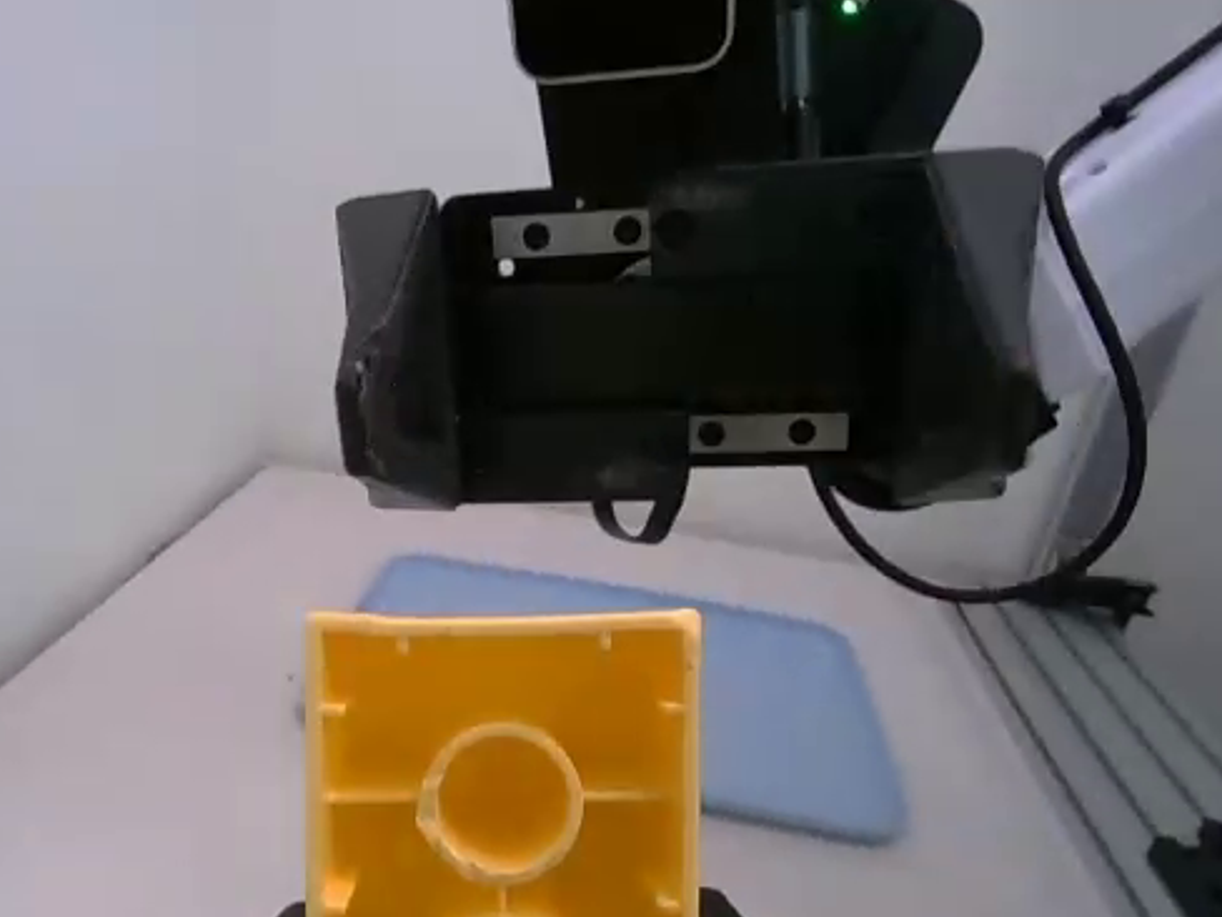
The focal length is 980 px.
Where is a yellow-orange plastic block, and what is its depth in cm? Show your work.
Pixel: (627, 850)
Edges: (306, 898), (697, 898)
Size in the image = 697 - 306 = 391 px
Physical size ~ 3.2 cm
Distance from the camera = focal length * physical size / size in the image = 980 * 3.2 / 391 = 8.0 cm
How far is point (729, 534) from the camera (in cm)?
99.0
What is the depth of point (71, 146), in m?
0.609
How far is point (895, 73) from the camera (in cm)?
24.9
